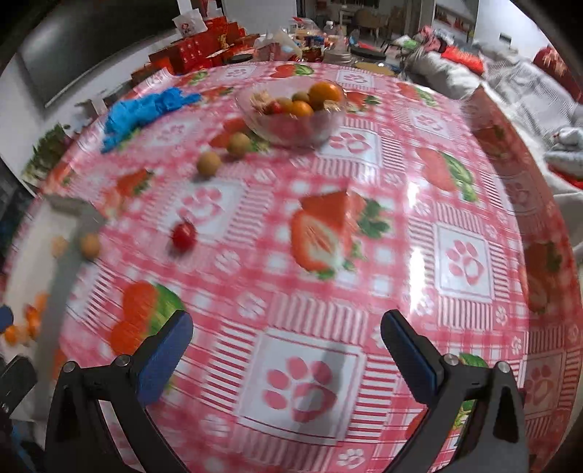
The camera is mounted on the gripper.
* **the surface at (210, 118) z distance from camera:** 11.0 in
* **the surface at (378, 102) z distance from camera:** 11.2 in
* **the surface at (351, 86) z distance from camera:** 12.4 in
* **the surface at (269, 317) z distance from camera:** 5.9 in
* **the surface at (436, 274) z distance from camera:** 6.1 in
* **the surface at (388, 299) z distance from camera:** 5.9 in
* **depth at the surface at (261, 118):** 7.8 in
